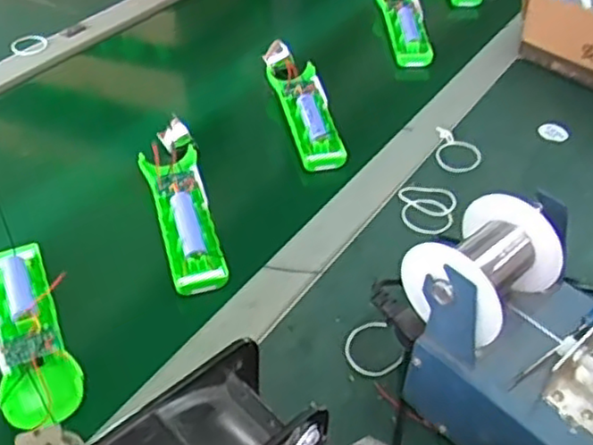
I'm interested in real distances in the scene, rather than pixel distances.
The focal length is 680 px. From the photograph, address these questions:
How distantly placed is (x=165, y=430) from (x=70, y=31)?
27.44 inches

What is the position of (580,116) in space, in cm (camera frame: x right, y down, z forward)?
(29.5, -11.0, 71.1)

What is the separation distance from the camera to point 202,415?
0.30 meters

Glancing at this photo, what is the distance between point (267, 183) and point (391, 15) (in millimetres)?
437

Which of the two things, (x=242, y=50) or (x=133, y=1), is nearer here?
(x=133, y=1)

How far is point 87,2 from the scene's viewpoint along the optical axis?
1018 mm

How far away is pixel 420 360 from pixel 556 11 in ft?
1.65

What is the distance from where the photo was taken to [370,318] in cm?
50.6

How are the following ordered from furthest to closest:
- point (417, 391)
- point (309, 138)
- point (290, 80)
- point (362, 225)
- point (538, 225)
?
point (290, 80) → point (309, 138) → point (362, 225) → point (417, 391) → point (538, 225)

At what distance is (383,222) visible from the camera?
0.60 m

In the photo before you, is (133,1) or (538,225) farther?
(133,1)

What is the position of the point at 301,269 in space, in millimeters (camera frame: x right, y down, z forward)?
(4, 38, 549)

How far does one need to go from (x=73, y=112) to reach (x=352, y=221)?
746mm

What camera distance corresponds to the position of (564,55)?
755 mm

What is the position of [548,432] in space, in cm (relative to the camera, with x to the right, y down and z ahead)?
(13.6, 11.3, 37.8)

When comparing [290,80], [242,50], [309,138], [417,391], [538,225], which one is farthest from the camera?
[242,50]

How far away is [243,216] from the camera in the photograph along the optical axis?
125.7 centimetres

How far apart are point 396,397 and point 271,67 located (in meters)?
0.43

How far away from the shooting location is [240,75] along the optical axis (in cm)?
118.7

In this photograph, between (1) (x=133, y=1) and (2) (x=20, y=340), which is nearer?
(2) (x=20, y=340)

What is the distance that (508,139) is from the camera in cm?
68.6

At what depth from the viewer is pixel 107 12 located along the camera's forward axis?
860 millimetres

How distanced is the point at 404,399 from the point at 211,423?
0.20 m
